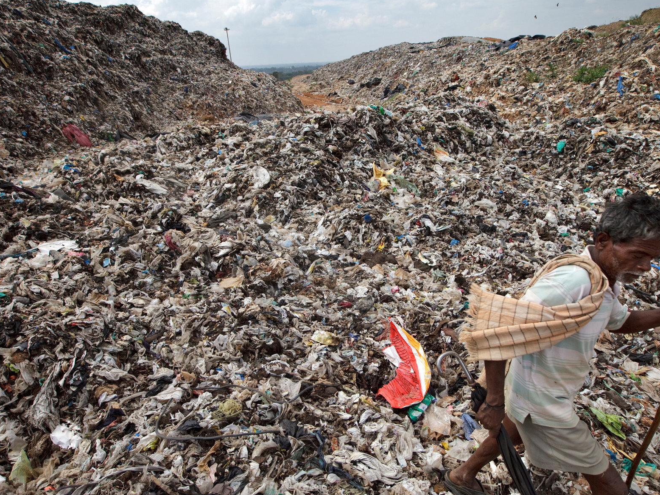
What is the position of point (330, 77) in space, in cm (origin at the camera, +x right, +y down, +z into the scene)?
(14, -1458, 3101)

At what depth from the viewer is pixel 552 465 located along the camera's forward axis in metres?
1.59

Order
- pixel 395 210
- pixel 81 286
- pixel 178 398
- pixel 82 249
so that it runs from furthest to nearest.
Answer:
1. pixel 395 210
2. pixel 82 249
3. pixel 81 286
4. pixel 178 398

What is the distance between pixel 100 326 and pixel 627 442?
4.31 metres

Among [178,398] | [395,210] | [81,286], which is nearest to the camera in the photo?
[178,398]

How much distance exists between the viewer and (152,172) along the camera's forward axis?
22.5 feet

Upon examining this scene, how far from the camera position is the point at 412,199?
6.23 metres

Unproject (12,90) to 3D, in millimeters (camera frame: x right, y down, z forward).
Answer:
(-8201, -4060, 9695)

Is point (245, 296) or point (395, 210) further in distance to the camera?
point (395, 210)

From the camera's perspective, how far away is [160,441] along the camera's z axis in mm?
2297

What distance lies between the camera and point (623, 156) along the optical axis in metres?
6.48

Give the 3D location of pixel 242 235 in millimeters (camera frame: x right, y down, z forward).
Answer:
(-1171, -155, 4863)

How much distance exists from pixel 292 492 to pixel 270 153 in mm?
6202

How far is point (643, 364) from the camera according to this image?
3074 millimetres

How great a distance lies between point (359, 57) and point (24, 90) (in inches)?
1040

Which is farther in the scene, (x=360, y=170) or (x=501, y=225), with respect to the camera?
(x=360, y=170)

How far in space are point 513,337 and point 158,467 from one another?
2095 millimetres

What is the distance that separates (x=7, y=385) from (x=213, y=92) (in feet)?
49.0

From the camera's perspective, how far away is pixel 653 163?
605cm

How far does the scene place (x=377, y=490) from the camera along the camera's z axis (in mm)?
2072

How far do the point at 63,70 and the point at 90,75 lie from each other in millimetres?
799

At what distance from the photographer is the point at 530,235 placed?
4.96 m

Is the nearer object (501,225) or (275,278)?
(275,278)
